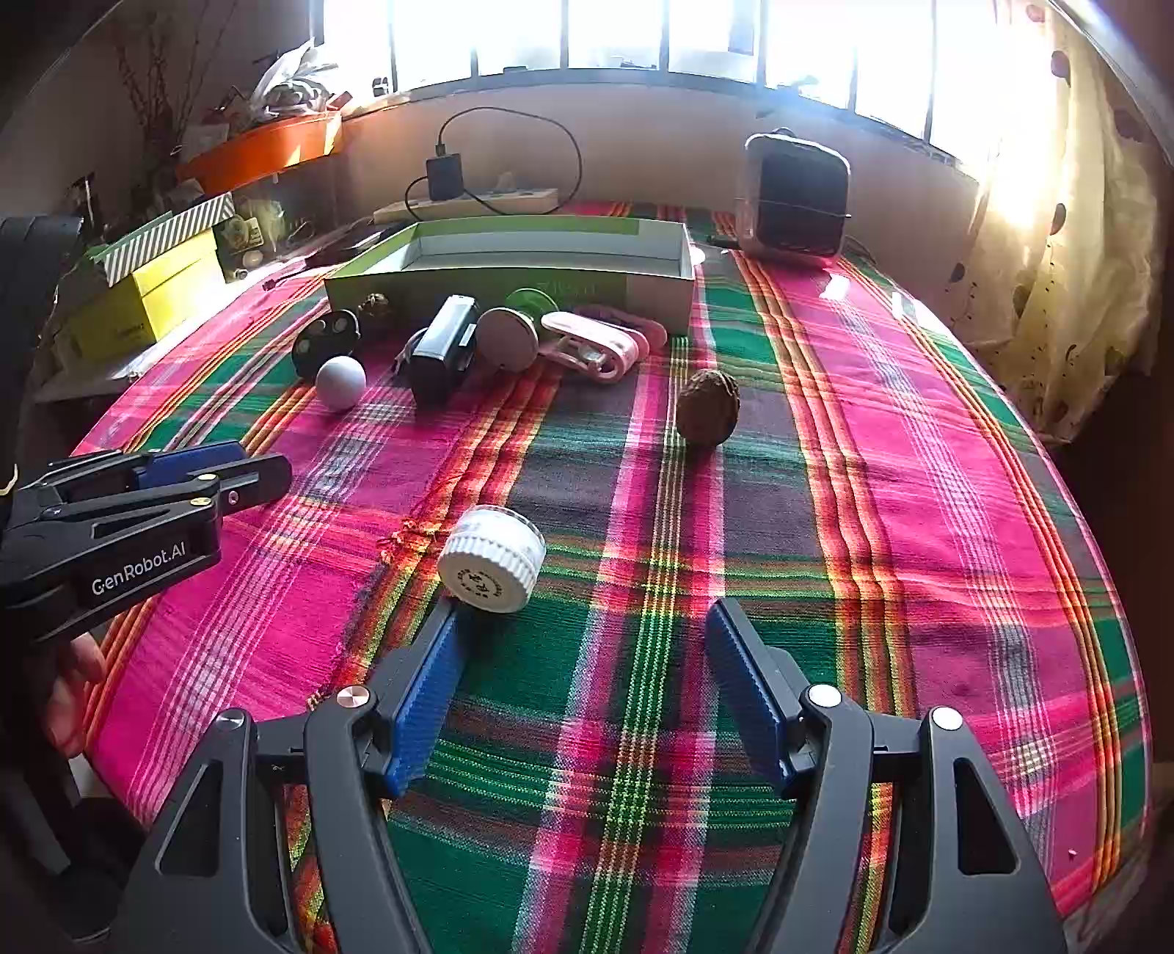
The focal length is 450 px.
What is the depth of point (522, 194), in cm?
48.5
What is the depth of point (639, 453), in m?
0.17
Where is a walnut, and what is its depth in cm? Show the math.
Position in the image: (706, 408)
Opposite edges: (705, 448), (710, 369)
Apparent size = √((710 - 705)² + (448 - 369)²) = 79 px
Physical size ≈ 3.0 cm
Distance from the camera = focal length × physical size / apparent size = 450 × 3.0 / 79 = 17.1 cm
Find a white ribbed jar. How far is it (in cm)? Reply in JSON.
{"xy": [494, 560], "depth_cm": 10.2}
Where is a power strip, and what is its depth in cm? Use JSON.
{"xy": [470, 202], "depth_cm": 48.5}
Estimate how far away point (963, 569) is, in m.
0.13
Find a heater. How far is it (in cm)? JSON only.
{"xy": [797, 199], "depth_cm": 32.0}
